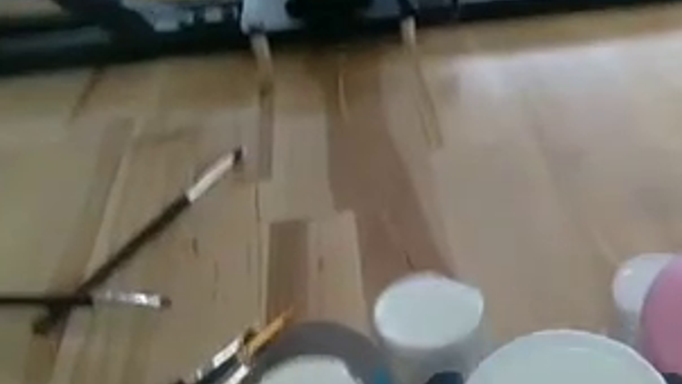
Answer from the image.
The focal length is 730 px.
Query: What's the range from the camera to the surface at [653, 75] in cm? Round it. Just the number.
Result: 48
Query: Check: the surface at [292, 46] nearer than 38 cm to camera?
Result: No
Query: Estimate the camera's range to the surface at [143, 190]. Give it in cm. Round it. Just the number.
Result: 44
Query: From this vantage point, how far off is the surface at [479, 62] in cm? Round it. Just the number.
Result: 52
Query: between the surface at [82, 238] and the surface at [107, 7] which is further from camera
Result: surface at [107, 7]
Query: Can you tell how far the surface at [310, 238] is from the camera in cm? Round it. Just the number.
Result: 38
